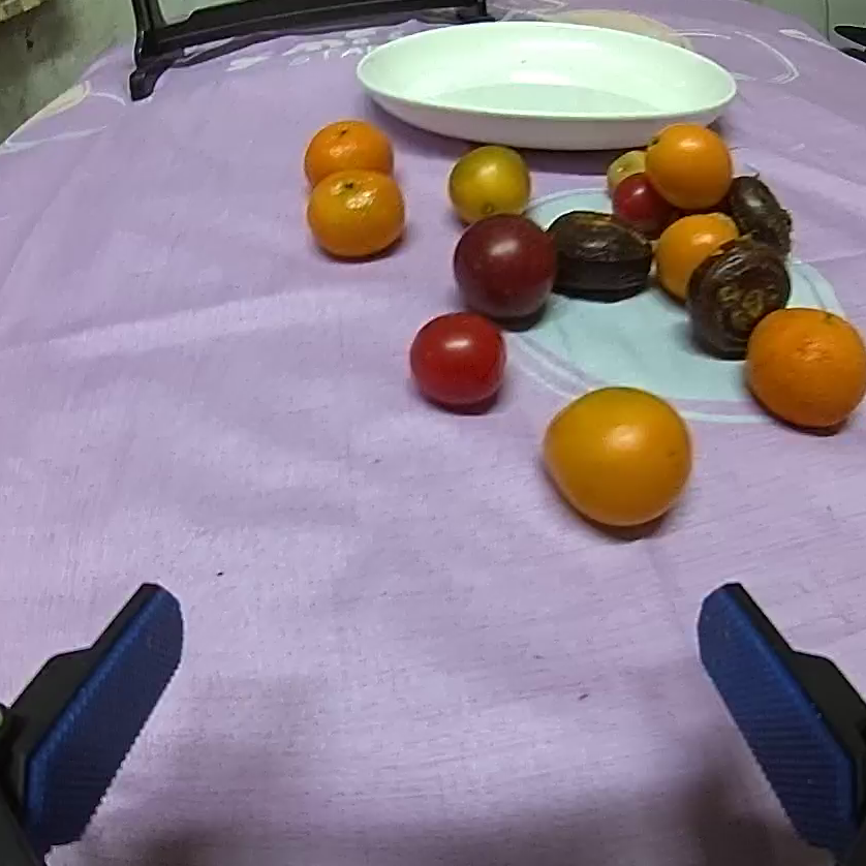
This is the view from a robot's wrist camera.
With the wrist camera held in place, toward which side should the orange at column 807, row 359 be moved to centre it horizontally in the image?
Left
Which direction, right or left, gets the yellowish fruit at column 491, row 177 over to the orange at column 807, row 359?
Right
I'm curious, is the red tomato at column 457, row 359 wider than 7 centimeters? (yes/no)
No
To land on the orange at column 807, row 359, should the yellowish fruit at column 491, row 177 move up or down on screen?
Down
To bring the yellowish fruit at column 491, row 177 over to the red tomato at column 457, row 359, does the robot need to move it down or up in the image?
Down
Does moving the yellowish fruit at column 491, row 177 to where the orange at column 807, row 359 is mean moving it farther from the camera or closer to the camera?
Closer
